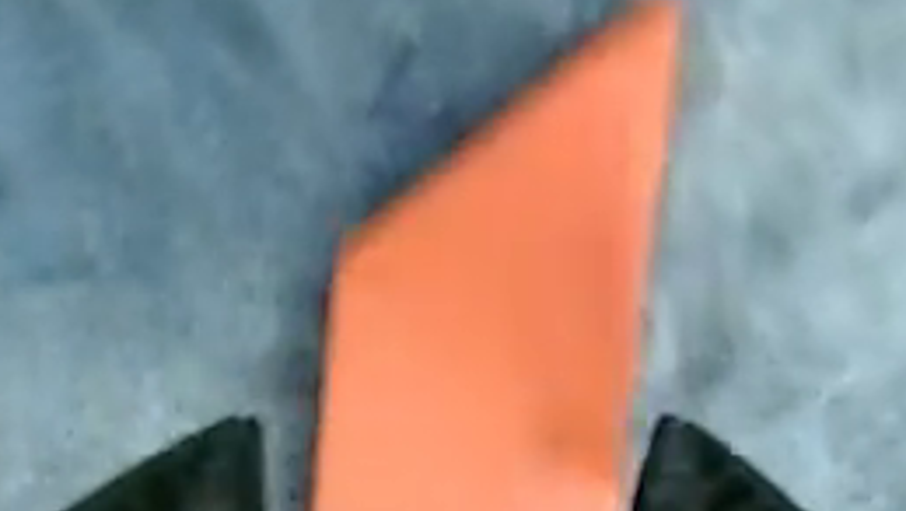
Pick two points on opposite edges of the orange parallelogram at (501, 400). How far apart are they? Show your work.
True size ≈ 2.5 cm
Opposite edges: (326, 378), (625, 416)
Apparent size = √((625 − 326)² + (416 − 378)²) = 301 px
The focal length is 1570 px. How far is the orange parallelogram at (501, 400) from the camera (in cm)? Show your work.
Distance = focal length × true size / apparent size = 1570 × 2.5 / 301 = 13.0 cm
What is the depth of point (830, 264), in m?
0.136
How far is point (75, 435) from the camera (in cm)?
13.6
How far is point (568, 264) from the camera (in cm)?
12.9
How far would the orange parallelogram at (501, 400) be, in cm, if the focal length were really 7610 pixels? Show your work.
Distance = focal length × true size / apparent size = 7610 × 2.5 / 301 = 63.2 cm
